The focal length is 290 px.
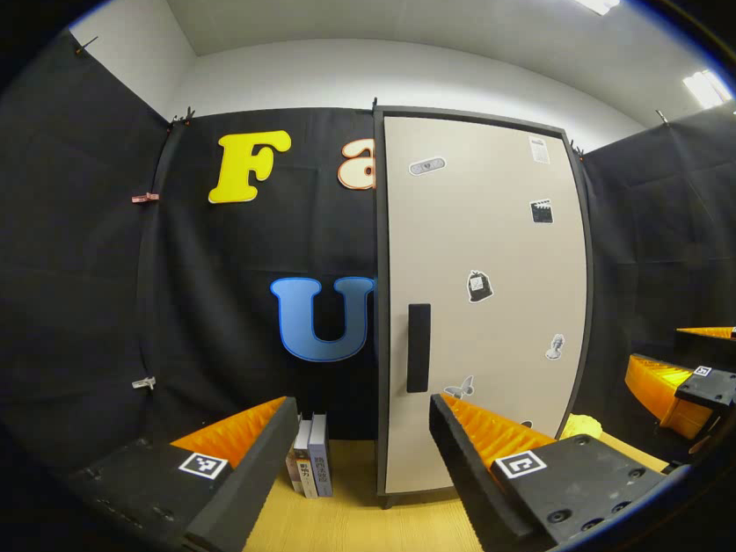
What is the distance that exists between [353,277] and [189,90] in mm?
1243

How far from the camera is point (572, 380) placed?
0.396 meters

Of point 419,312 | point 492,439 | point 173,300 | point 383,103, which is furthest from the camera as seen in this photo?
point 383,103

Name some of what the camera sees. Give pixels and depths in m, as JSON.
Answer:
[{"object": "shut cabinet door", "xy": [483, 298], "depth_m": 0.400}]

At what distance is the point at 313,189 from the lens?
34.46 inches

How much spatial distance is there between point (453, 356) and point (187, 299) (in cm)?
82.7

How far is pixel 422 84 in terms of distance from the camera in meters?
0.924

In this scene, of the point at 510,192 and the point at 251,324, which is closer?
the point at 510,192

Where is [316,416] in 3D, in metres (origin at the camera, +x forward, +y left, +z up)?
(0.633, 0.131, -0.410)

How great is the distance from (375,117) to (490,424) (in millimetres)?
490

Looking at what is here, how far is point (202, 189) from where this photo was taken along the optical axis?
82.1cm

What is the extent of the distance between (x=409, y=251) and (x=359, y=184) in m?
0.601

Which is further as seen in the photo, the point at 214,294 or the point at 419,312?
the point at 214,294

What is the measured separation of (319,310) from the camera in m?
0.851

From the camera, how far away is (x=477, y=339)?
39.9 cm

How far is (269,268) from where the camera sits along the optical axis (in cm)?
84.4

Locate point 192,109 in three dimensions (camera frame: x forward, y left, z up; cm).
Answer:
(82.3, 75.0, 80.3)

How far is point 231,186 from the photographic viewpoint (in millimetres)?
834
